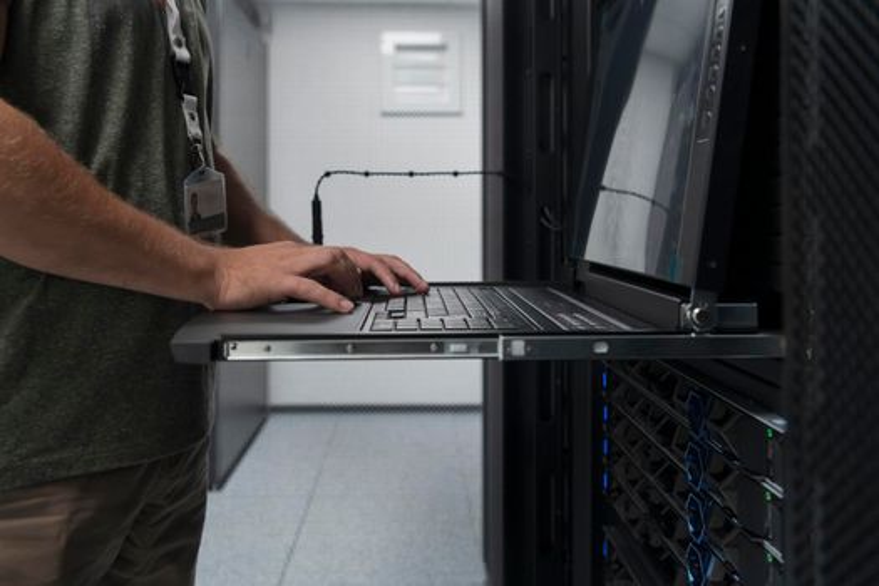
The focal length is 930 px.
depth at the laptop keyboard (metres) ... 0.905
